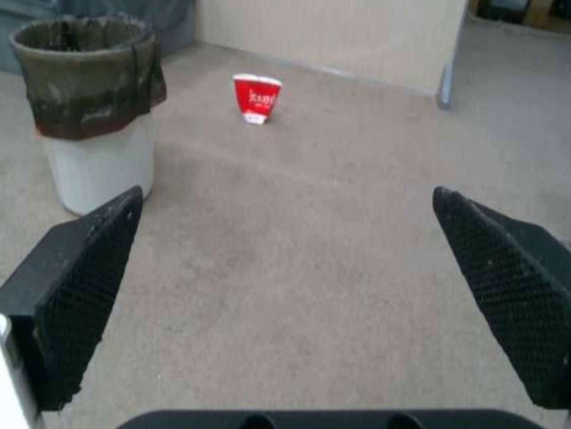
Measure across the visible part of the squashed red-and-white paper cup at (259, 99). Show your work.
Actual span ≈ 12.4 cm
Edges: (236, 96), (274, 102)
Apparent span = √((274 - 236)² + (102 - 96)²) = 38 px
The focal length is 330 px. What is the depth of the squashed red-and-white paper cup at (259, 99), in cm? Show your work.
Distance = focal length × actual span / apparent span = 330 × 12.4 / 38 = 107.7 cm
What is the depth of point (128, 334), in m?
0.44
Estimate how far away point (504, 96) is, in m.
1.51
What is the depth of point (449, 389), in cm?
41.8
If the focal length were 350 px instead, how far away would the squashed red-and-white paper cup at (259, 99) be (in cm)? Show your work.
Distance = focal length × actual span / apparent span = 350 × 12.4 / 38 = 114.2 cm
